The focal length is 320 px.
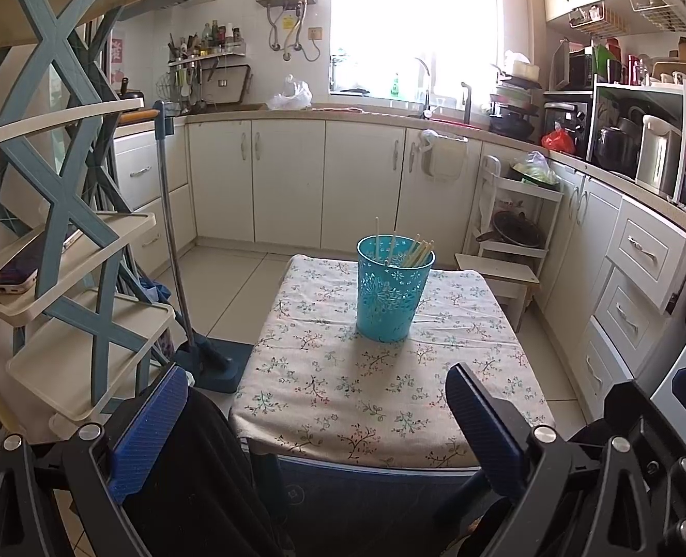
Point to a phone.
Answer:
(27, 271)

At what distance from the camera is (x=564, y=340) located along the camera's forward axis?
1.068 meters

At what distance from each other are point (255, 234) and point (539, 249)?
1.451 m

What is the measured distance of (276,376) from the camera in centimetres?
46.1

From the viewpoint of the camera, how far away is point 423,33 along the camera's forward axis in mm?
1478

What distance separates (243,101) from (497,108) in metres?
1.596

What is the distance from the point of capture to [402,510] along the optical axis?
62.7cm

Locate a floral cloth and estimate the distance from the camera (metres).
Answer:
(316,395), 0.439 metres

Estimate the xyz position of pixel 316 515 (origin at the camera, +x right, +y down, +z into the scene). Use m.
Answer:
(-0.050, 0.568, 0.604)

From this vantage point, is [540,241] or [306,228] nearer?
[540,241]

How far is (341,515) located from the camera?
0.611 meters

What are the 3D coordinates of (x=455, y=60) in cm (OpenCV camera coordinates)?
(72.5, -132.9, 153.2)

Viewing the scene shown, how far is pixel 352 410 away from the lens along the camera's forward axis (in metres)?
0.420

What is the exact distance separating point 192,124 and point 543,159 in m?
1.698

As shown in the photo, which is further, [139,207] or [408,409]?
[139,207]

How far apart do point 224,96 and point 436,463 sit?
207.4 cm

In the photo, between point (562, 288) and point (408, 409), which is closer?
point (408, 409)

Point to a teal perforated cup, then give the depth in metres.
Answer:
(394,293), 0.501 metres

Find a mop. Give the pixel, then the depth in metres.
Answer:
[182,305], 0.746 metres

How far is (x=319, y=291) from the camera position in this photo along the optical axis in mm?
684

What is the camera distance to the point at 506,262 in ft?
4.244
